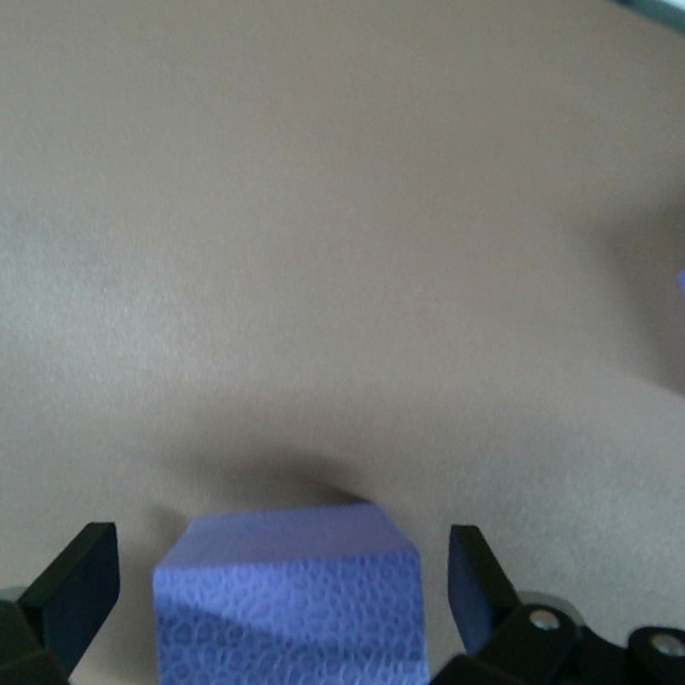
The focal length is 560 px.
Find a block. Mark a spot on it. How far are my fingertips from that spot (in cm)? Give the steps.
Where the fingertips would meet: pixel (282, 556), depth ≈ 16.4 cm
Block: pixel (295, 597), depth ≈ 12.5 cm
Forward = object depth − fingertip depth = 12.5 − 16.4 = -3.9 cm
Right of the fingertips ≈ 0.5 cm
Down from the fingertips ≈ -0.5 cm
Distance = √(forward² + right² + down²) = √((-3.9)² + 0.5² + (-0.5)²) = 4.0 cm
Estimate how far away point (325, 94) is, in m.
0.199
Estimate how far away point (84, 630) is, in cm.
13.0
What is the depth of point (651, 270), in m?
0.202
